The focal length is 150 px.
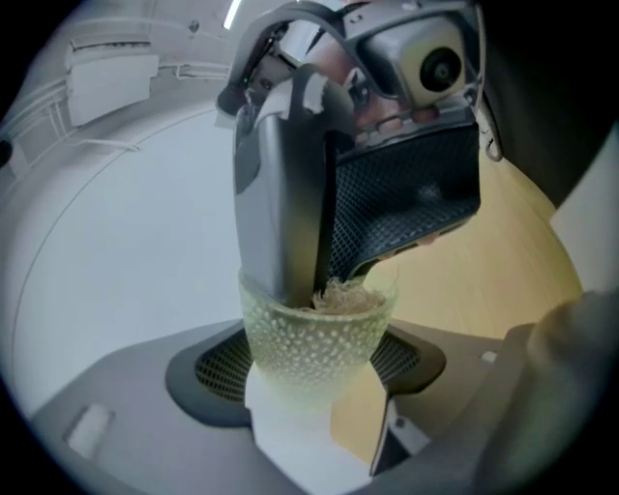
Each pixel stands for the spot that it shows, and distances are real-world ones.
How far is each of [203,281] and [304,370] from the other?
17.52 inches

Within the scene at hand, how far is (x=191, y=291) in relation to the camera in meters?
0.35

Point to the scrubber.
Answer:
(340, 298)

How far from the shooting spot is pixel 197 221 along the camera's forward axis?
462 millimetres

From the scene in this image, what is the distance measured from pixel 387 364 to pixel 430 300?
236mm

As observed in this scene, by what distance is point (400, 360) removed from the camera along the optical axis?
0.213 ft

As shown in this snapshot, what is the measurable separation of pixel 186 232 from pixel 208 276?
19.1 cm

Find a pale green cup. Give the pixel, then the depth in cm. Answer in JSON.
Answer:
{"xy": [314, 338], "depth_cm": 6.2}

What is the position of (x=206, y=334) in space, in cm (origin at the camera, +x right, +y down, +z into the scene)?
(-6.1, 5.3, 6.8)

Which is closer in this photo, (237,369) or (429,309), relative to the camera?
(237,369)

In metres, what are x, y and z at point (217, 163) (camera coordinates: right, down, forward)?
(-0.488, -0.434, 0.646)

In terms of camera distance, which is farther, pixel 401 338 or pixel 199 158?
pixel 199 158

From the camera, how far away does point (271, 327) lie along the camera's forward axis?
0.07 meters

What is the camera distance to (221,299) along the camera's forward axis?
378mm

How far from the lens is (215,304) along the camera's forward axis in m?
0.36

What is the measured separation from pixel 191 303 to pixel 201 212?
1.114 feet

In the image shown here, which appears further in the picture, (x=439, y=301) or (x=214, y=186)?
(x=214, y=186)

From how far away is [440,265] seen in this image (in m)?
0.22

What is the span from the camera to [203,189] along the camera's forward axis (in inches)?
21.22
